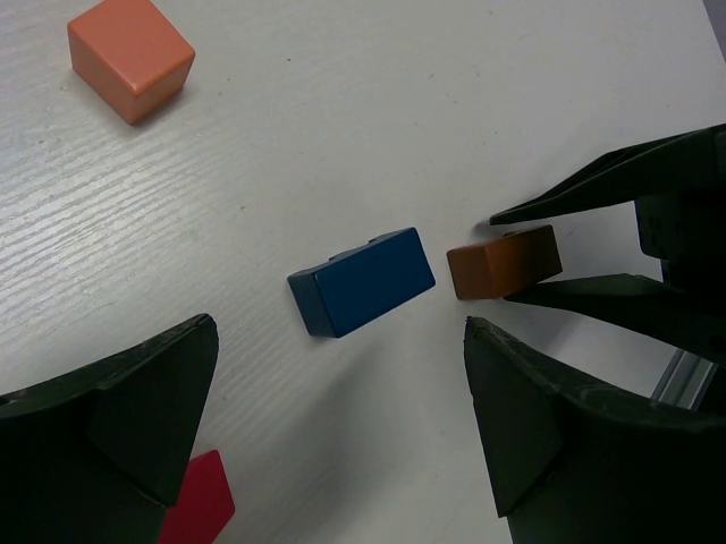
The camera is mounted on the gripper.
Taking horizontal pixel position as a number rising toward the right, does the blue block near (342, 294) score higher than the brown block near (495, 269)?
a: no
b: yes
a
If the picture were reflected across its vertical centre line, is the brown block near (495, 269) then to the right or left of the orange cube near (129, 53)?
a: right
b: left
b
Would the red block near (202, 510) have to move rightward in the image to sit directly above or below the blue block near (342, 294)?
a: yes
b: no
a
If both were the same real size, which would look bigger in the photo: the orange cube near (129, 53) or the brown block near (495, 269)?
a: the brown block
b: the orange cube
b
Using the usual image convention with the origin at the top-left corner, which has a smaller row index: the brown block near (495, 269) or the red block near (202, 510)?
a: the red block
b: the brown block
b
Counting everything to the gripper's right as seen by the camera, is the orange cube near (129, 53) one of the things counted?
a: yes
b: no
b
